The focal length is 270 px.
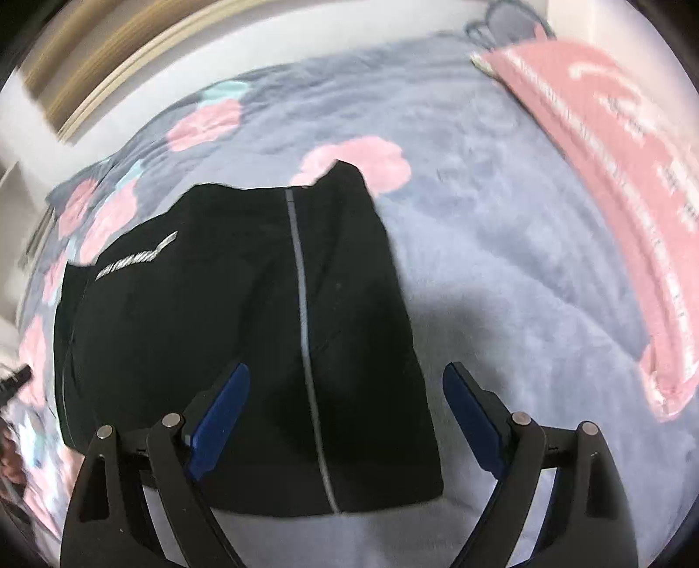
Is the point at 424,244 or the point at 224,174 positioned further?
the point at 224,174

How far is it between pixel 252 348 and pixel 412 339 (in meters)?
0.124

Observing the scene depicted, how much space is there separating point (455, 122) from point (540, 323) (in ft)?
0.954

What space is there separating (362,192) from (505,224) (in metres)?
0.153

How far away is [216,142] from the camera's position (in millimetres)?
416

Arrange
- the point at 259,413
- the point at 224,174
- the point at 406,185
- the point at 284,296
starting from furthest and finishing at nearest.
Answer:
the point at 224,174
the point at 406,185
the point at 284,296
the point at 259,413

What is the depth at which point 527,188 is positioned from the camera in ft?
0.806

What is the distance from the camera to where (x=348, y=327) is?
200 mm

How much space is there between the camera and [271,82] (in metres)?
0.448

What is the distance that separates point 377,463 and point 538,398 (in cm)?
14.4

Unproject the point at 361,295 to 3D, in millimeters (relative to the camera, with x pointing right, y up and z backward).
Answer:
(10, -5, -211)

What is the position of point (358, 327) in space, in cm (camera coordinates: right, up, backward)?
(0.7, -2.8, -20.0)

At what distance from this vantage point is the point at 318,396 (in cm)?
18.0

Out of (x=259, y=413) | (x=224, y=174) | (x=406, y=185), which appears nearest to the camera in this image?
(x=259, y=413)

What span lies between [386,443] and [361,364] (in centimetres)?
6.1

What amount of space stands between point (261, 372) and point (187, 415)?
0.114m

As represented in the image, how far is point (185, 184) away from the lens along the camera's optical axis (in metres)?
0.384

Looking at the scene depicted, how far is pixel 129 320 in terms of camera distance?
0.592 ft

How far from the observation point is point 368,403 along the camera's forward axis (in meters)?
0.176

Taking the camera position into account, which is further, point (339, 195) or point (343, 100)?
point (343, 100)

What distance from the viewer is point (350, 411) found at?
174mm

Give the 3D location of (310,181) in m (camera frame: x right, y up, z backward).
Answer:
(-0.048, 0.133, -0.311)

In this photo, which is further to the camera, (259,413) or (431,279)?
(431,279)
